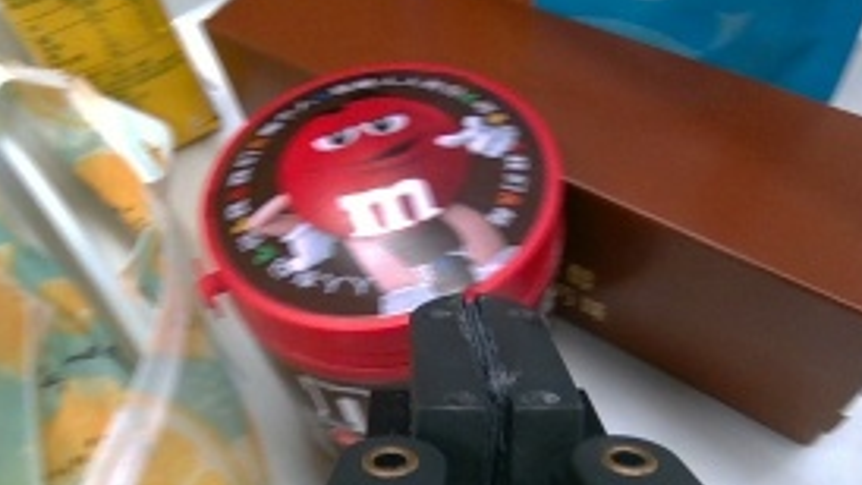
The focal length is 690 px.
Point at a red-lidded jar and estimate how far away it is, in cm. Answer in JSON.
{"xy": [382, 193], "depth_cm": 12.3}
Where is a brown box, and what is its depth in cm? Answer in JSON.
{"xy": [772, 215], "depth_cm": 13.2}
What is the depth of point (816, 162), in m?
0.138
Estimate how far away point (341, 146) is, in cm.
13.1
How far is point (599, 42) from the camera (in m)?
0.165
